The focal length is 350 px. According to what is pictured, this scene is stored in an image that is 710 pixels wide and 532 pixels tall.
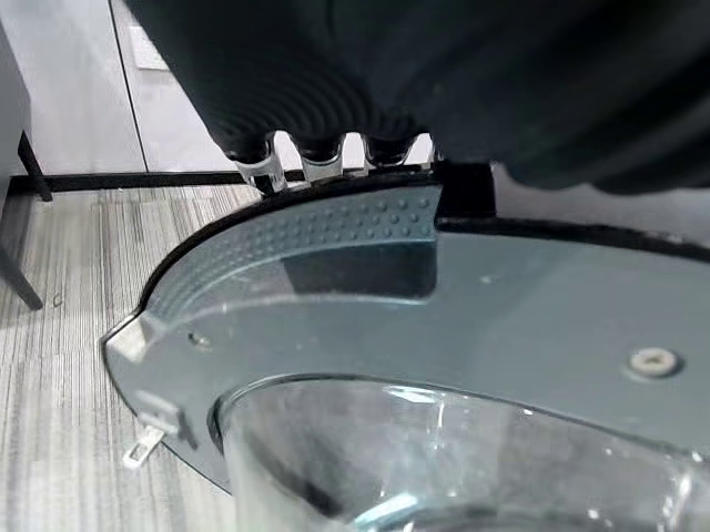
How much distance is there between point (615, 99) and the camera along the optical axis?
0.156ft

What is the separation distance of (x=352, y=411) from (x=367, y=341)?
1.44 inches

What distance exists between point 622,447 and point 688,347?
3.7cm

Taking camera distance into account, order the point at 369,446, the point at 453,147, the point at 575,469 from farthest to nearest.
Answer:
1. the point at 369,446
2. the point at 575,469
3. the point at 453,147

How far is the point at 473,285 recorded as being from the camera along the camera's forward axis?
0.272ft

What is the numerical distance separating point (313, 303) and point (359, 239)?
0.083 ft

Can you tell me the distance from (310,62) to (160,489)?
2.180 feet

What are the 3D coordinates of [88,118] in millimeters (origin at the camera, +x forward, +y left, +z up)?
(811, 648, 396)

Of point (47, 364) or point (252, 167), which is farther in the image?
point (47, 364)

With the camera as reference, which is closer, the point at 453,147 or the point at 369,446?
the point at 453,147

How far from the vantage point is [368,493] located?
5.71 inches

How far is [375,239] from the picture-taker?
8.6 centimetres

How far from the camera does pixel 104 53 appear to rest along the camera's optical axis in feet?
2.441

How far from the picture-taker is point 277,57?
60mm

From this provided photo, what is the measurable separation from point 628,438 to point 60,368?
81.2 cm

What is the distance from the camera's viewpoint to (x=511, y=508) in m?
0.124

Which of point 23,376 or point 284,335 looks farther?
point 23,376

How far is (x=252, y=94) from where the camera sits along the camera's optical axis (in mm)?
69

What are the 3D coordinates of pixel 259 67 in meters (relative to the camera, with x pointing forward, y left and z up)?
(0.063, 0.019, 0.040)

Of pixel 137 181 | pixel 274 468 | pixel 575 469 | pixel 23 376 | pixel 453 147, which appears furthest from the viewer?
pixel 137 181

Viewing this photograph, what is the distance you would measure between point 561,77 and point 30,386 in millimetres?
831

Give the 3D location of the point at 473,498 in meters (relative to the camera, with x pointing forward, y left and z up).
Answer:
(0.128, -0.040, -0.078)

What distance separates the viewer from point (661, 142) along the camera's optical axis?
1.98 inches
